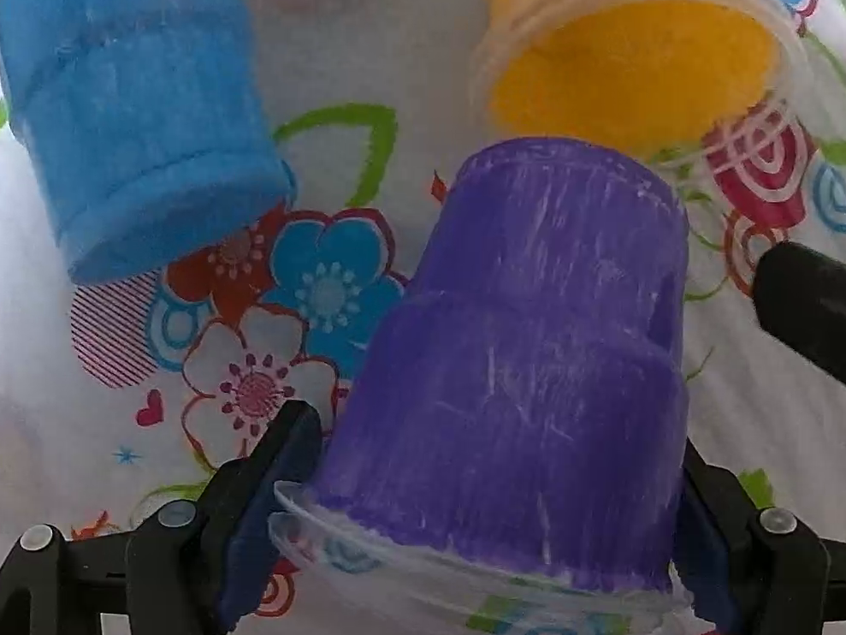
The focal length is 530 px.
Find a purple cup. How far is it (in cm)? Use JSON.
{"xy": [564, 224], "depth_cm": 8.2}
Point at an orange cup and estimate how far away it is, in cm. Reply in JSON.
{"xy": [584, 11], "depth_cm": 8.1}
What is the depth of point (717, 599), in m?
0.065
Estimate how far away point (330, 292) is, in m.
0.126
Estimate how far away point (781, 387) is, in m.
0.143
